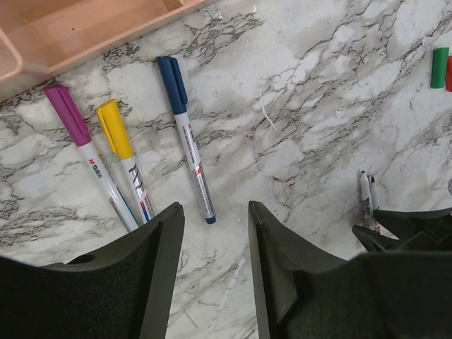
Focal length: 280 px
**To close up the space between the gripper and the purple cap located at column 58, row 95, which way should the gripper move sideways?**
left

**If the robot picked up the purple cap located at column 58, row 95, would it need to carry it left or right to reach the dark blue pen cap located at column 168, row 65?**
right

